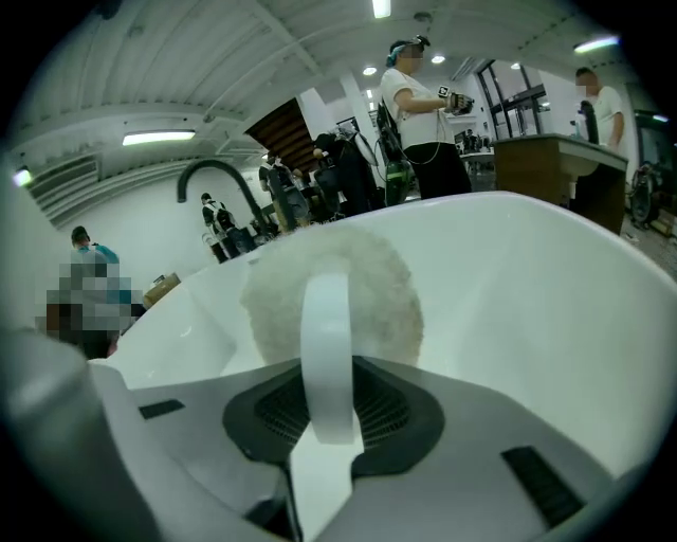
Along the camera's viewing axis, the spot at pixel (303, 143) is 122.5 in out.
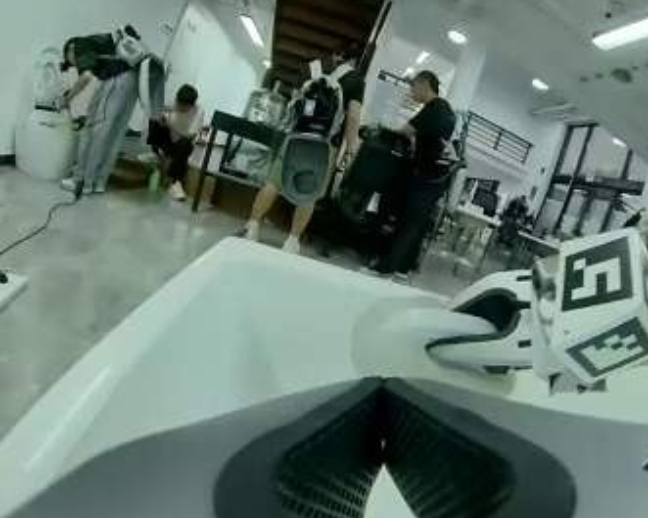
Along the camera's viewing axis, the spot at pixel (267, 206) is 80.9 in out.
